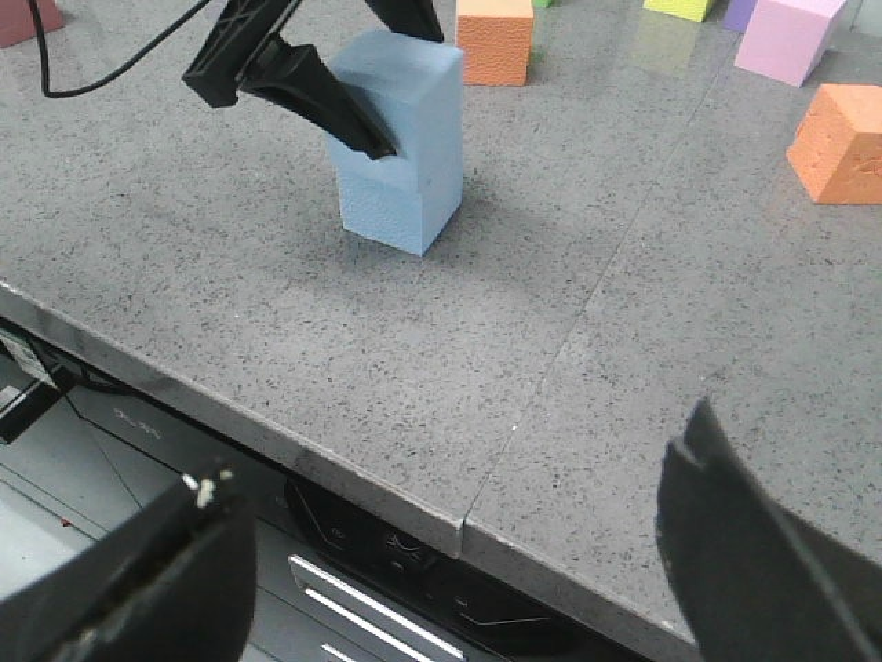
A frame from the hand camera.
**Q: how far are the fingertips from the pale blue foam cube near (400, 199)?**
About 31.0 centimetres

